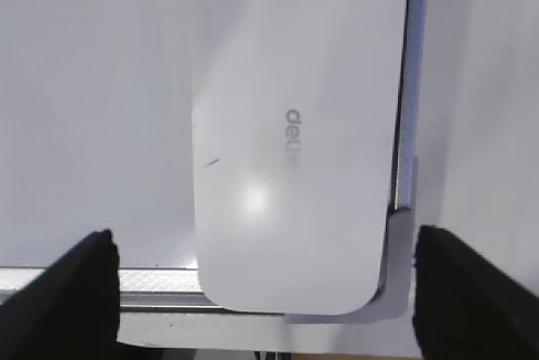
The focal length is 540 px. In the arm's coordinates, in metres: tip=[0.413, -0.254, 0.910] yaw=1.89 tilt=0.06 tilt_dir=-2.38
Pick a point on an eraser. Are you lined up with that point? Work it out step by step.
Eraser: at (294, 116)
Spot straight below the gripper: (265, 177)
Error right in the image ≈ 0.008 m
Error up in the image ≈ 0.019 m
Image right, in the arm's axes = (cos(yaw), sin(yaw)) = (cos(1.89), sin(1.89)) = (-0.314, 0.949)
Image up, in the arm's axes = (-sin(yaw), cos(yaw)) = (-0.949, -0.314)
Move = error right · image right + error up · image up = 0.008 · (-0.314, 0.949) + 0.019 · (-0.949, -0.314) = (-0.021, 0.002) m
Target = tip + move = (0.413, -0.254) + (-0.021, 0.002) = (0.392, -0.252) m
Length of the move = √((-0.021)² + 0.002²) = 0.021 m
Lined up (within 0.02 m)? 0.021 ≥ 0.02, so no
